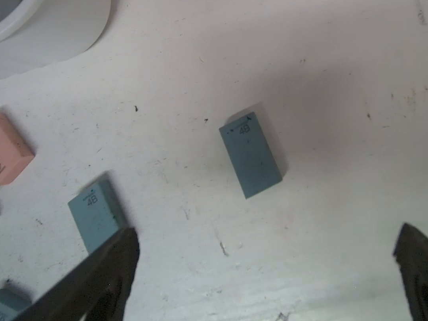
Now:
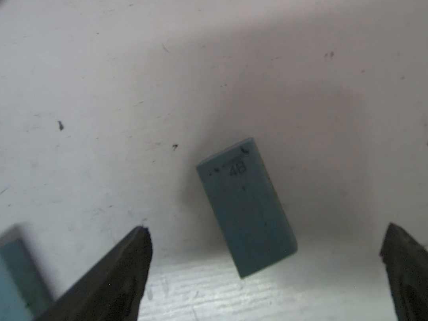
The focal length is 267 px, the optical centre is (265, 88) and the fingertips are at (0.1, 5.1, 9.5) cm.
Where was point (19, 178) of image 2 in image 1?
[109, 142]
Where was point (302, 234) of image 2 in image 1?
[285, 170]
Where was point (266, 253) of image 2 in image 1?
[262, 181]
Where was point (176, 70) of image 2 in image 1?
[207, 73]
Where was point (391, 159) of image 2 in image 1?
[344, 125]
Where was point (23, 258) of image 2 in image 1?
[109, 191]
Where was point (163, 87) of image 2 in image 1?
[199, 84]
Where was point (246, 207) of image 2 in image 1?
[249, 153]
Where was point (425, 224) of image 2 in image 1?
[369, 168]
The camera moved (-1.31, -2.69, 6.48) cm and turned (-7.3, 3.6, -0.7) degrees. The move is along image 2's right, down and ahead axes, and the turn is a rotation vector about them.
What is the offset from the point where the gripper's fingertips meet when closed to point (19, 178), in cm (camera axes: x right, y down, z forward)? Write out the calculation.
In image 1: (109, 142)
Lens distortion: small
With the camera's turn undone = (109, 142) rotated by (7.3, -3.6, 0.7) degrees = (88, 107)
Shift in y = 107 − 178 = -71 px
Pixels from centre = 107 − 88 = 19 px
Depth = (focal length × move down − pixels from centre × move ahead) ÷ shift = (267 × (-2.69) − 19 × 6.48) ÷ (-71) = (-718.23 − 123.12) ÷ (-71) = -841.35 ÷ (-71) = 11.8 cm
Right of the camera ≈ -10.9 cm
Down from the camera ≈ 3.7 cm
Offset = (right, down, depth) − fingertips = (-10.9, 3.7, 11.8) − (0.1, 5.1, 9.5) = (-11.0, -1.4, 2.3) cm
Would closing now pinch that exact spot? no
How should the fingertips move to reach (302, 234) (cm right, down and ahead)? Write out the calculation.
In image 1: (285, 170)
Lens distortion: small
With the camera's turn undone = (285, 170) rotated by (7.3, -3.6, 0.7) degrees = (267, 134)
Shift in y = 134 − 234 = -100 px
Pixels from centre = 134 − 88 = 46 px
Depth = (focal length × move down − pixels from centre × move ahead) ÷ shift = (267 × (-2.69) − 46 × 6.48) ÷ (-100) = (-718.23 − 298.08) ÷ (-100) = -1016.31 ÷ (-100) = 10.2 cm
Right of the camera ≈ 1.4 cm
Down from the camera ≈ 5.2 cm
Offset = (right, down, depth) − fingertips = (1.4, 5.2, 10.2) − (0.1, 5.1, 9.5) = (1.3, 0.1, 0.7) cm
Would closing now pinch that exact spot? maybe
